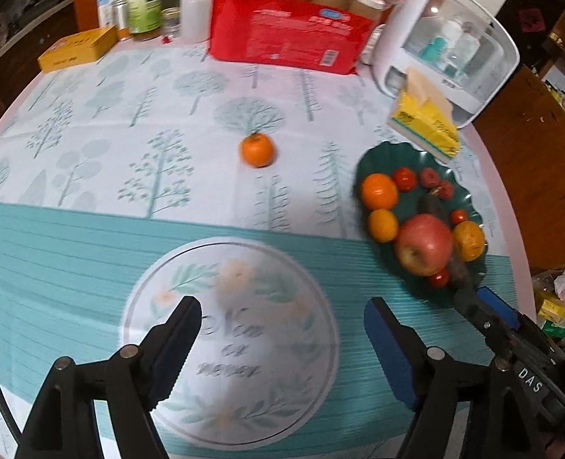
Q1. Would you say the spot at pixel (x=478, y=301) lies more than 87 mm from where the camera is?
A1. Yes.

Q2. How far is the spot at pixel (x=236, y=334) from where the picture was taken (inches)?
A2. 8.2 in.

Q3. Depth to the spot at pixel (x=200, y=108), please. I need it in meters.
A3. 0.313 m.

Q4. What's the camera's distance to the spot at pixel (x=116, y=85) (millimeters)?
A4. 307 mm.

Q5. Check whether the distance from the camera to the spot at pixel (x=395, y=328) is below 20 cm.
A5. Yes.

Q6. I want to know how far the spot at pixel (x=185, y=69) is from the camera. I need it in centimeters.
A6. 34.9 cm.

